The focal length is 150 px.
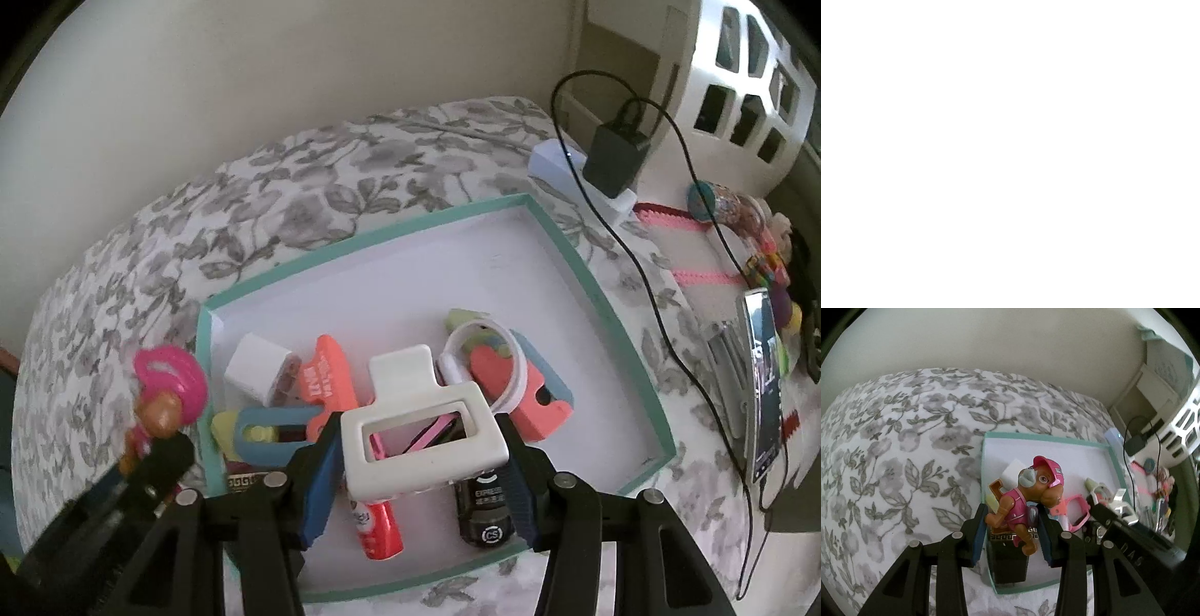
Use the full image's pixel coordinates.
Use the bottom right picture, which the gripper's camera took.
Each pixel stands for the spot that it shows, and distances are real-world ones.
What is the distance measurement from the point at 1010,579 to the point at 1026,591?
0.089 feet

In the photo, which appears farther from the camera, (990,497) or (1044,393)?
(1044,393)

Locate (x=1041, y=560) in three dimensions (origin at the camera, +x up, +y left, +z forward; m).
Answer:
(-0.129, -0.045, 0.177)

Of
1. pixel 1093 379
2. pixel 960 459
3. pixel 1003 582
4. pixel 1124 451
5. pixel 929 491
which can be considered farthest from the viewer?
pixel 1093 379

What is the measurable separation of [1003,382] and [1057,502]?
0.37 metres

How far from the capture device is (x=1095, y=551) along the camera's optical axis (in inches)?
2.49

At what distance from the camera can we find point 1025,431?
0.28m

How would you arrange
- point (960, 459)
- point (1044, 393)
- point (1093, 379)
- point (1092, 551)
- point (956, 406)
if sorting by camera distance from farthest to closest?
point (1093, 379)
point (1044, 393)
point (956, 406)
point (960, 459)
point (1092, 551)

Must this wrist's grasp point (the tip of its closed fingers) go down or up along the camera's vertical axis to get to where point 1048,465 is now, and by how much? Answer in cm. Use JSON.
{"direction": "up", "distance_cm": 3.8}

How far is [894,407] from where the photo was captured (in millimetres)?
247

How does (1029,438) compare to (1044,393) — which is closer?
(1029,438)

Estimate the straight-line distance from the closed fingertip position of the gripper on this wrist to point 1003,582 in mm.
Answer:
99

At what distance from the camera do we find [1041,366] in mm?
400

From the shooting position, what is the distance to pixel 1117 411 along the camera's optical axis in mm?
467

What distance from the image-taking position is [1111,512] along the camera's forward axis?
0.12 meters

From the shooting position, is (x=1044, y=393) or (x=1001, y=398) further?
(x=1044, y=393)

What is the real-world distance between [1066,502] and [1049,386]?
0.38 meters

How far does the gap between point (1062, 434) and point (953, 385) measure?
0.30m

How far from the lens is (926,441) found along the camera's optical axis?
0.23 meters

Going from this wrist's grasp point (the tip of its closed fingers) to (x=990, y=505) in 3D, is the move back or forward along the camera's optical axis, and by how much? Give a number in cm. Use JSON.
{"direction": "forward", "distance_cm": 4.9}

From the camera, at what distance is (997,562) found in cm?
13.8

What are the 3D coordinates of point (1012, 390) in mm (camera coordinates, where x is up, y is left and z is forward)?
(211, -8, 342)

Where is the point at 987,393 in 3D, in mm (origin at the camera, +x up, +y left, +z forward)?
(189, 54, 318)

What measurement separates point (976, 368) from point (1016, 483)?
17.23 inches

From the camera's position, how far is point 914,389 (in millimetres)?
285

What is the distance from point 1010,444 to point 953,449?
10.1cm

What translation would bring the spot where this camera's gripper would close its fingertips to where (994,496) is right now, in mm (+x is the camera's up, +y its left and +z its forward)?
(2, 20, 52)
